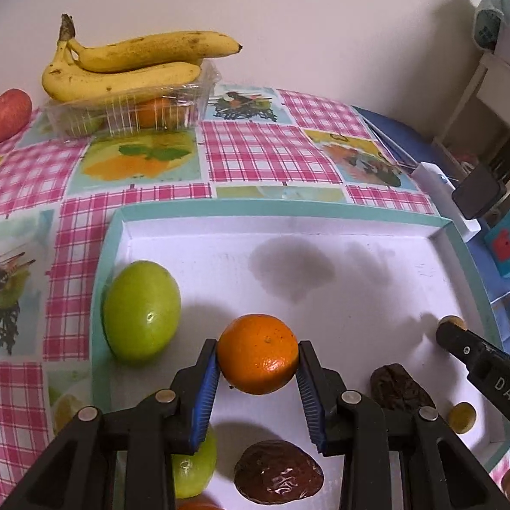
Suppose a sheet of paper hides the photo's left half. Would most of the tray at pixel (x=363, y=282) be hidden? Return JSON.

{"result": "no"}

If the tray at pixel (x=363, y=282) is the target, which direction of camera turn would worsen the aim, right or left? Return JSON.

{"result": "left"}

